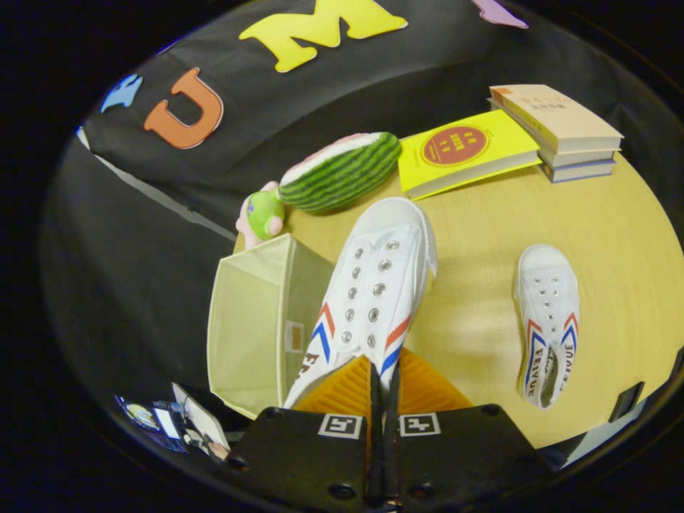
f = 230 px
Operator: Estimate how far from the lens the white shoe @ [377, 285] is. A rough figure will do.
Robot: 14 cm or so.
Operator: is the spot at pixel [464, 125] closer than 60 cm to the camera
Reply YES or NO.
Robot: YES
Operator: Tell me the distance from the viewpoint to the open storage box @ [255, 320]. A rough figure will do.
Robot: Somewhere near 38 cm.
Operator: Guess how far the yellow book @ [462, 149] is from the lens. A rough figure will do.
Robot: I'd estimate 32 cm.
